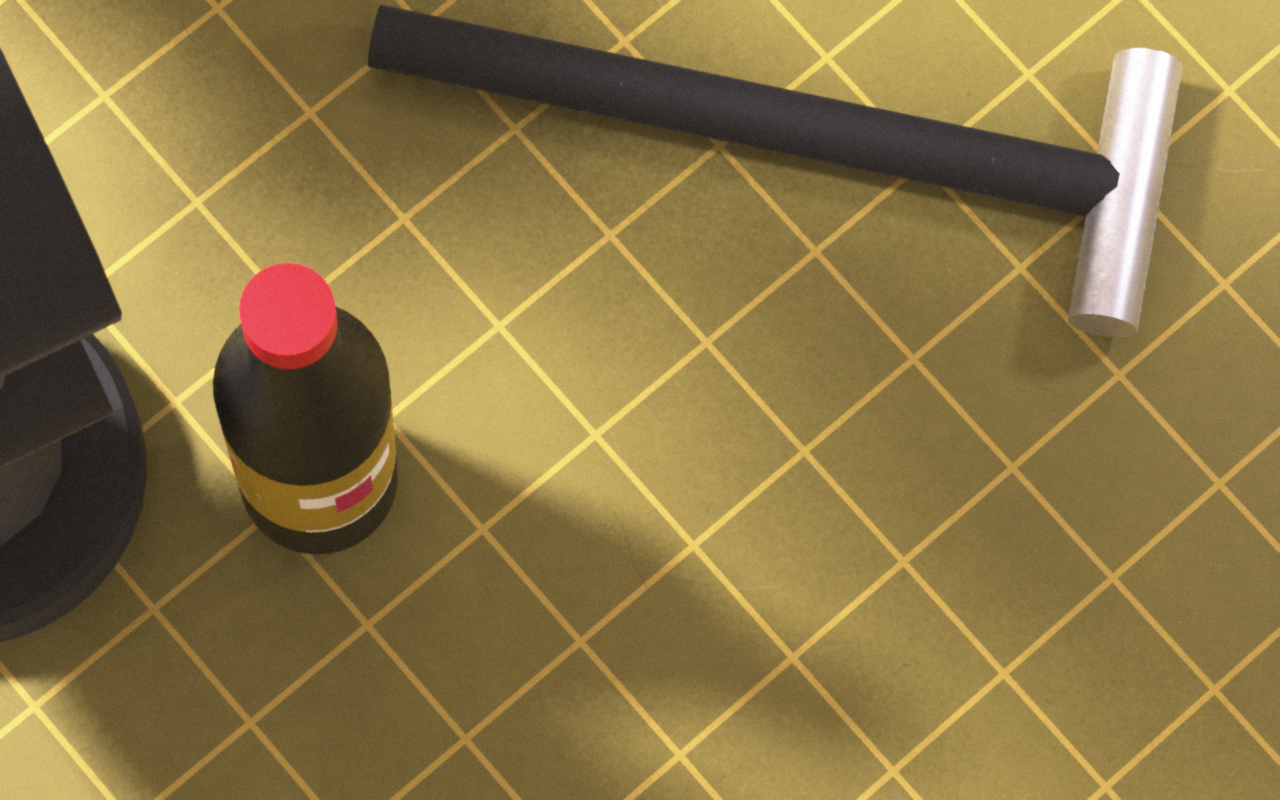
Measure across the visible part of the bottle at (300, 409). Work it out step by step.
Real size ≈ 5.8 cm
Opposite edges: (222, 429), (389, 387)
Apparent size = √((389 − 222)² + (429 − 387)²) = 172 px
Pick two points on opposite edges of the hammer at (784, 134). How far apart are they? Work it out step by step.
Real size ≈ 31.0 cm
Opposite edges: (368, 63), (1159, 198)
Apparent size = √((1159 − 368)² + (198 − 63)²) = 802 px
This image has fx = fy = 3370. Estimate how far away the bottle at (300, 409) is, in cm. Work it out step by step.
Depth = focal length × real size / apparent size = 3370 × 5.8 / 172 = 113.6 cm
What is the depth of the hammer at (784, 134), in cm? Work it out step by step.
Depth = focal length × real size / apparent size = 3370 × 31.0 / 802 = 130.3 cm
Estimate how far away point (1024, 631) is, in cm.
127.8
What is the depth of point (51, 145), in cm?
130.7
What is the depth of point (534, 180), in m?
1.31
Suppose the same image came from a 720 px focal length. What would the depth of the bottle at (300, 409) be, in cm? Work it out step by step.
Depth = focal length × real size / apparent size = 720 × 5.8 / 172 = 24.3 cm
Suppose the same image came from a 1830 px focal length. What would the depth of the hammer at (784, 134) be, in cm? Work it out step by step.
Depth = focal length × real size / apparent size = 1830 × 31.0 / 802 = 70.7 cm
